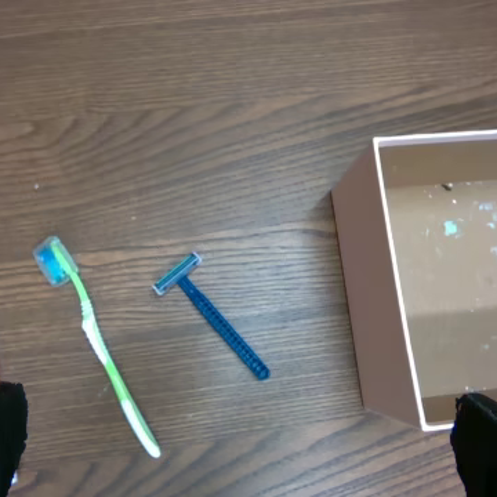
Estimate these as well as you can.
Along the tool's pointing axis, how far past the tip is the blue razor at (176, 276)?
About 23.8 centimetres

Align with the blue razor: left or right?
Left

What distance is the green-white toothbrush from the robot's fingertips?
About 29.6 centimetres

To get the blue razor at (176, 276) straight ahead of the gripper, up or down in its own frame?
Down

